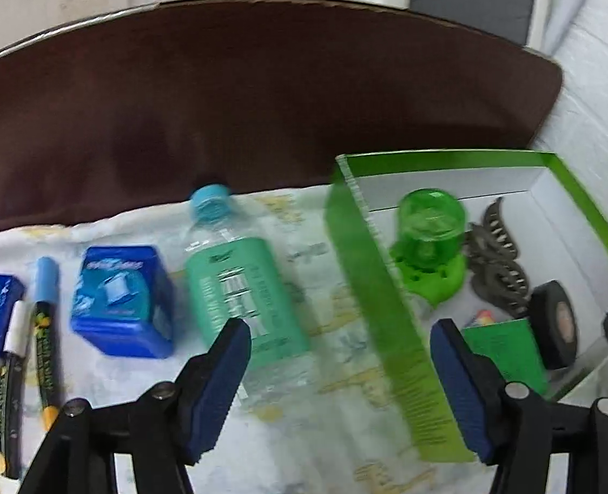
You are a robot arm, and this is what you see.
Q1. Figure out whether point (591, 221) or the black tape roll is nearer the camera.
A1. black tape roll

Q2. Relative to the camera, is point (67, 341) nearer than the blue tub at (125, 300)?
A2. No.

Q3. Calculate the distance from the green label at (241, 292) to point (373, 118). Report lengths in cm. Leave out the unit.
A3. 15.5

